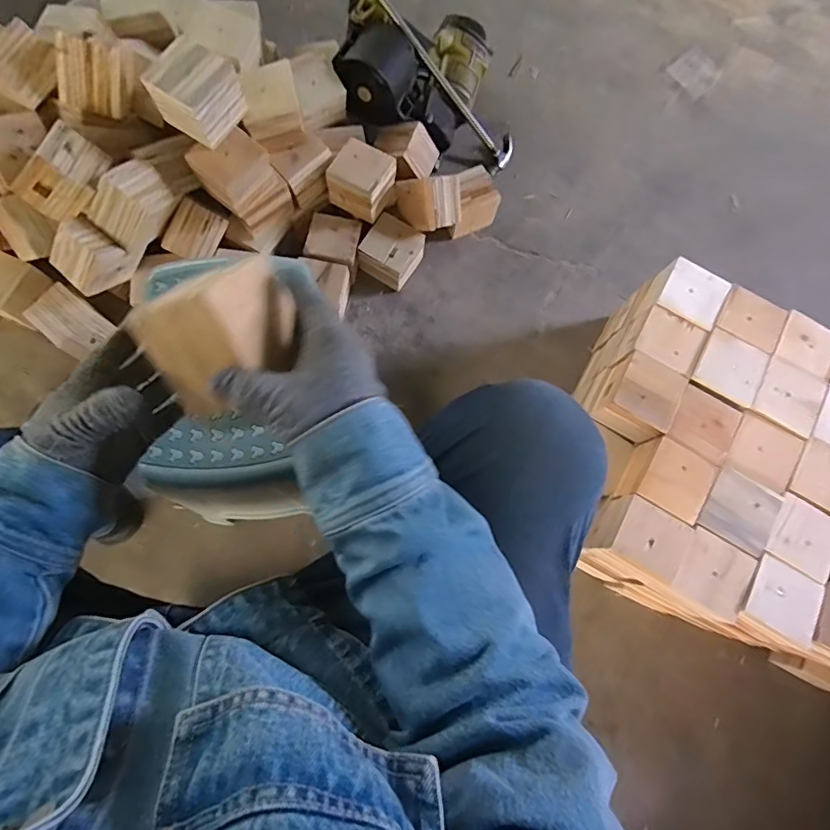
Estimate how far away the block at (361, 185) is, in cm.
91.0
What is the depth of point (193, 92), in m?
0.713
